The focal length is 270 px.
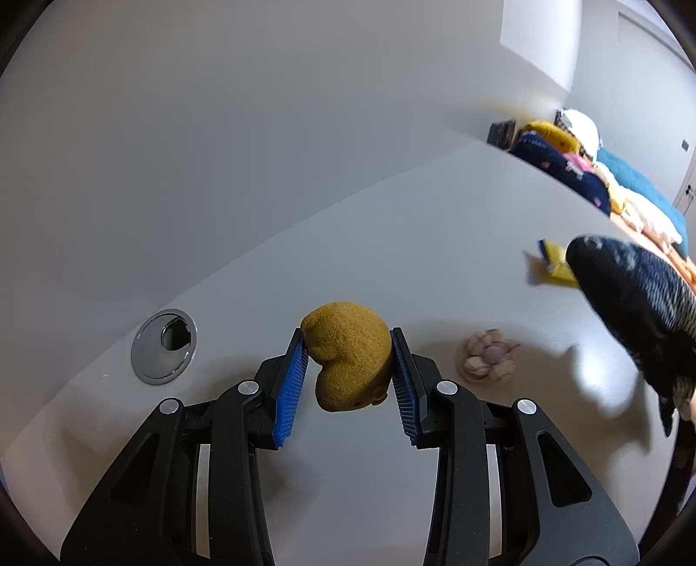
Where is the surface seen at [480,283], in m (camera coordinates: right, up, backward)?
(0.112, -0.006, -0.210)

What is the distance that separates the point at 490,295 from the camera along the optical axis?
0.660ft

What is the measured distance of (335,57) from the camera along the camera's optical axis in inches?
6.08

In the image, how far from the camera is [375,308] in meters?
0.193

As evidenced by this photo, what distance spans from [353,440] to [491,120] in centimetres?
56.4

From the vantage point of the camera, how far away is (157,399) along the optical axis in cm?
13.6

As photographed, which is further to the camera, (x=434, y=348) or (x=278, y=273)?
(x=278, y=273)

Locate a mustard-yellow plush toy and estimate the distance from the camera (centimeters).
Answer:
(348, 356), 9.7 centimeters

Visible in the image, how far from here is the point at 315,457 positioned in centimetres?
12.5

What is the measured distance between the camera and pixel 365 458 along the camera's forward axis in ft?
0.412

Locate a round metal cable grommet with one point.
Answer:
(164, 345)

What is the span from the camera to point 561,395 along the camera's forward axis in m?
0.138

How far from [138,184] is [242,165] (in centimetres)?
7.5

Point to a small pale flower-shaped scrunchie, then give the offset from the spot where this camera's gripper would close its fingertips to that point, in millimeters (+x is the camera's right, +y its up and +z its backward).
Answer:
[486,361], offset (97, -25, -33)

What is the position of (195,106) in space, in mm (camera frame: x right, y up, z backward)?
(-91, 101, -116)

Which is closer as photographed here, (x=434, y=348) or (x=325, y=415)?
(x=325, y=415)

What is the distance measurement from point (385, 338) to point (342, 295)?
99 millimetres

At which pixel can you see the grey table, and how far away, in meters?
(391, 243), 0.239 meters

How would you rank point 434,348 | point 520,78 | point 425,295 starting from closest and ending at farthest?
point 434,348
point 425,295
point 520,78

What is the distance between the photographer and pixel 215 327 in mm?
178

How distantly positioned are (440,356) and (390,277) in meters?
0.075
